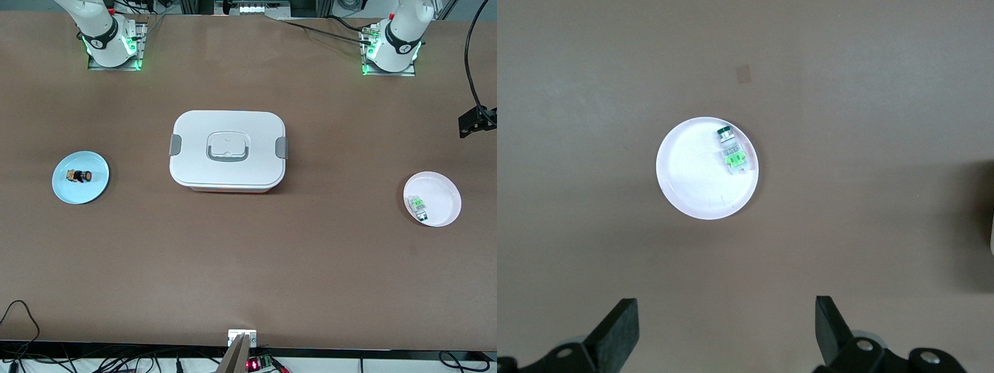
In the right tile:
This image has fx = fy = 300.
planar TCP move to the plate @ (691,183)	0.094 m left, 0.039 m up
